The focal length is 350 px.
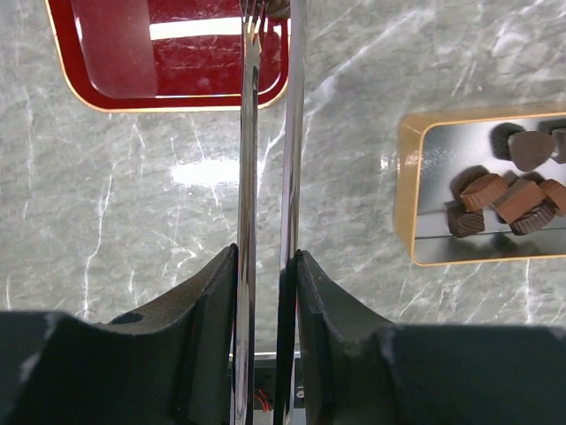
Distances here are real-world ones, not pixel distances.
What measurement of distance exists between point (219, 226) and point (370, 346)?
0.967ft

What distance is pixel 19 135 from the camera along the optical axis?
290 millimetres

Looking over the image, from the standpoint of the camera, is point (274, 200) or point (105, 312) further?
point (105, 312)

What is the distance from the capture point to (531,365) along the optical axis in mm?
32

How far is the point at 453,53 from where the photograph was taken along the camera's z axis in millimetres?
261

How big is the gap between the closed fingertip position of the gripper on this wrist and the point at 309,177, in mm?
164

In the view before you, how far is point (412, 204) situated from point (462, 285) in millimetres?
142

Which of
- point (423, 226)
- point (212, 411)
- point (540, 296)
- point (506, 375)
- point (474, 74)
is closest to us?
point (506, 375)

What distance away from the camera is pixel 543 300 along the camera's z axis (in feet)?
1.159

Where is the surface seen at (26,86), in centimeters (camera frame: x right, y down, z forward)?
(-20.4, -10.3, 27.4)

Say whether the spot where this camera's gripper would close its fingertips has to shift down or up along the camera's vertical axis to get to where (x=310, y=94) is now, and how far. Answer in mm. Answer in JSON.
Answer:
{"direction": "up", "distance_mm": 113}

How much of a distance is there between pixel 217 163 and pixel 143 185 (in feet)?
0.230

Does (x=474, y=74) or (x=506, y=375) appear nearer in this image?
(x=506, y=375)

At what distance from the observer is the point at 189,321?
7.3cm

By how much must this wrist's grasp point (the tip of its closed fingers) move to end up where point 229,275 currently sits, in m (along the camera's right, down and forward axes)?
(-0.011, 0.003, -0.034)

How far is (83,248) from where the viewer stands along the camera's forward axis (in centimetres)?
33.4

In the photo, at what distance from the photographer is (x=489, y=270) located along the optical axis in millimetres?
339

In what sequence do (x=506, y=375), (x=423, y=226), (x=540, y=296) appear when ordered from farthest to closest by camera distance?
(x=540, y=296), (x=423, y=226), (x=506, y=375)

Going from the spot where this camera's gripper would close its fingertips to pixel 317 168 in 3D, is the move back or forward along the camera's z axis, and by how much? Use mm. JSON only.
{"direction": "forward", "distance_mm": 150}

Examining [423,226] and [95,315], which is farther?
[95,315]

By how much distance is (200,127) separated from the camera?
28.6cm

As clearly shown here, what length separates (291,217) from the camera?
14.8 cm

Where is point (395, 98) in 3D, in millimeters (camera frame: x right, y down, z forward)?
(91, -92, 275)

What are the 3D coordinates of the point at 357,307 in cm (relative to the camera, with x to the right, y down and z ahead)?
(1.9, 2.3, 8.5)

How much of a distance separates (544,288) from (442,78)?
0.795ft

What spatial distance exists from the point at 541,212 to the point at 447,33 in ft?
0.548

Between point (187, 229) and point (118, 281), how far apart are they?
0.097 meters
